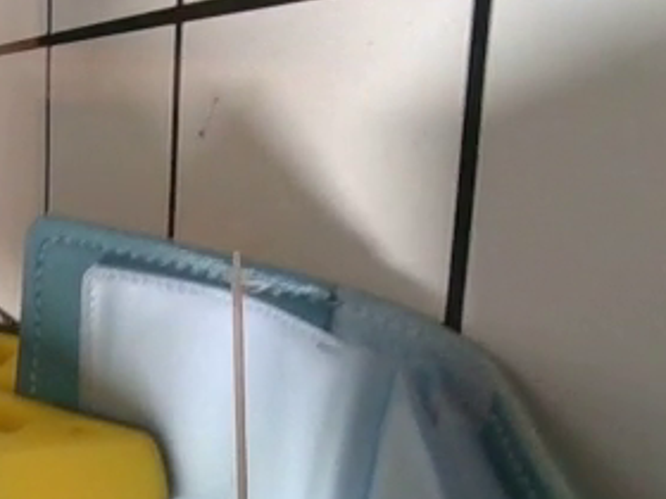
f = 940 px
Prompt: distance from camera to point column 141, row 364? In mm, please. Leave out the unit.
Response: 162

Prompt: what is distance of point column 91, row 336 to the camera
In mm, please. Leave out the unit.
Response: 164

Prompt: If I drew a straight line from point column 141, row 364 to point column 434, row 165, how long would it be? In mm, please. Leave out the unit.
Response: 62

Prompt: Is the distance from the camera to point column 434, row 165 greater than the distance to point column 265, row 210?
Response: No

Prompt: What distance separates point column 533, row 207 from the camera? In mm, please. Leave out the unit.
Response: 125

Prompt: From the camera, how far is point column 286, row 41? In mm, please. Leave out the unit.
Response: 176

Prompt: Less than 220 millimetres between the lens and point column 139, row 426?
Response: Yes

